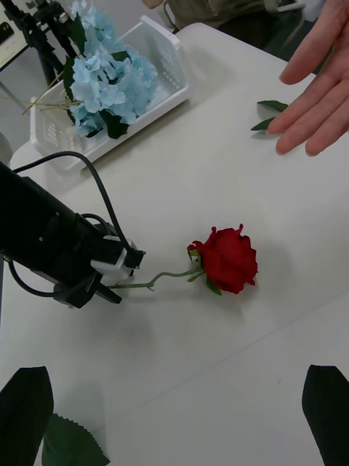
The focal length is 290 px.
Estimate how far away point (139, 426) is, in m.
0.33
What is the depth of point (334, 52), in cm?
23.2
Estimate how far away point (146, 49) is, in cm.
74.7
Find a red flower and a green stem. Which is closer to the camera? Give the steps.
Red flower: at (228, 259), depth ≈ 32.4 cm
Green stem: at (149, 285), depth ≈ 41.8 cm
Depths: 32.4 < 41.8
Closer: red flower
